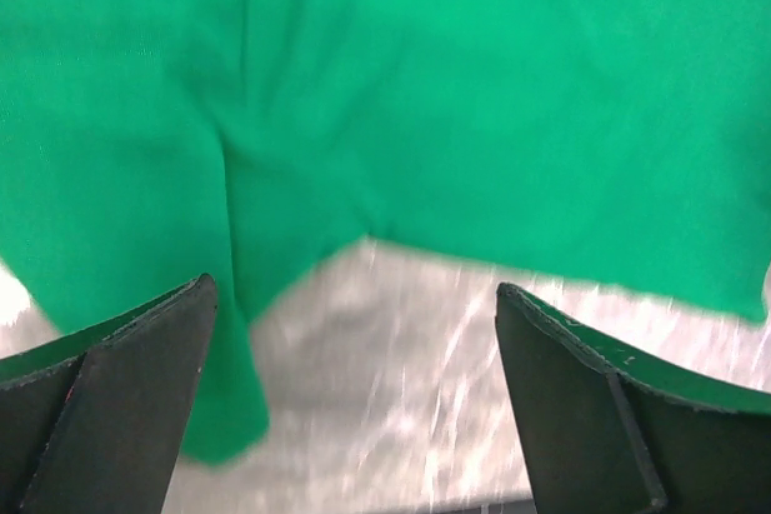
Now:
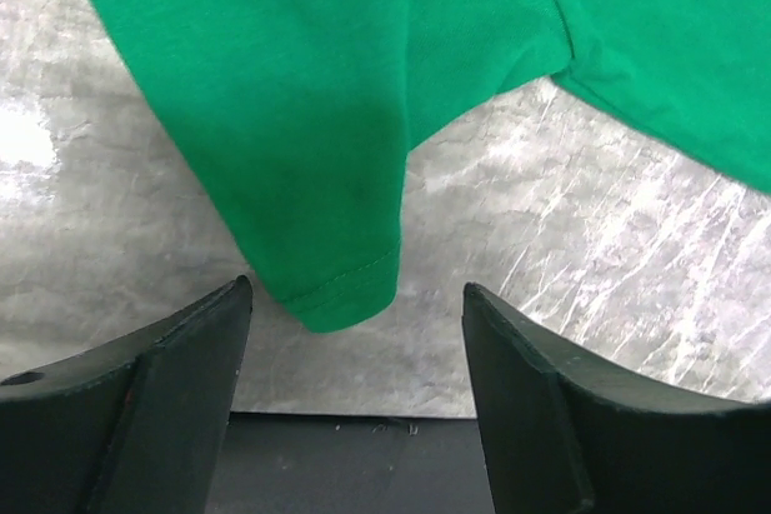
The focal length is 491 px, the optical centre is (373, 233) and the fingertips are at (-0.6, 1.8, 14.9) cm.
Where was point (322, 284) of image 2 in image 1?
[203, 427]
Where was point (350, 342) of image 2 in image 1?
[246, 474]
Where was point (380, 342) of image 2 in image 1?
[273, 470]
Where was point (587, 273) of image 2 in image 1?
[443, 376]
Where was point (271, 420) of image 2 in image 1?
out of view
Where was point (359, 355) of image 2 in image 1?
[257, 484]
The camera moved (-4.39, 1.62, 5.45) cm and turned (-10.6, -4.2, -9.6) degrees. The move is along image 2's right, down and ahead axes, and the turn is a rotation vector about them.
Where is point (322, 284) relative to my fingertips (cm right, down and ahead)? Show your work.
In image 1: (203, 427)
Lens distortion: small
Without the rotation = (203, 427) rotated by (10.6, 4.2, 9.6) degrees = (229, 300)
Shift in x = 229 - 322 = -93 px
Pixels from centre = 229 - 373 = -144 px
Depth = (focal length * move right - pixels from centre * move ahead) / shift = (491 * (-4.39) - (-144) * 5.45) / (-93) = (-2155.49 - (-784.8)) / (-93) = -1370.69 / (-93) = 14.7 cm
Right of the camera = (x - centre x) * depth / focal length = (322 - 373) * 14.7 / 491 = -1.5 cm
Down from the camera = (y - centre y) * depth / focal length = (284 - 233) * 14.7 / 491 = 1.5 cm
From the fingertips = (right, down, depth) - fingertips = (-1.5, 1.5, 14.7) - (-0.6, 1.8, 14.9) = (-0.9, -0.3, -0.2) cm
If I closed now, would that point be between the fingertips? yes
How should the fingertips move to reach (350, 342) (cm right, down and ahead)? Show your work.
In image 1: (246, 474)
Lens distortion: small
Without the rotation = (246, 474) rotated by (10.6, 4.2, 9.6) degrees = (263, 348)
Shift in x = 263 - 350 = -87 px
Pixels from centre = 263 - 373 = -110 px
Depth = (focal length * move right - pixels from centre * move ahead) / shift = (491 * (-4.39) - (-110) * 5.45) / (-87) = (-2155.49 - (-599.5)) / (-87) = -1555.99 / (-87) = 17.9 cm
Right of the camera = (x - centre x) * depth / focal length = (350 - 373) * 17.9 / 491 = -0.8 cm
Down from the camera = (y - centre y) * depth / focal length = (342 - 233) * 17.9 / 491 = 4.0 cm
From the fingertips = (right, down, depth) - fingertips = (-0.8, 4.0, 17.9) - (-0.6, 1.8, 14.9) = (-0.2, 2.2, 3.0) cm
If I closed now, would that point be between the fingertips? no
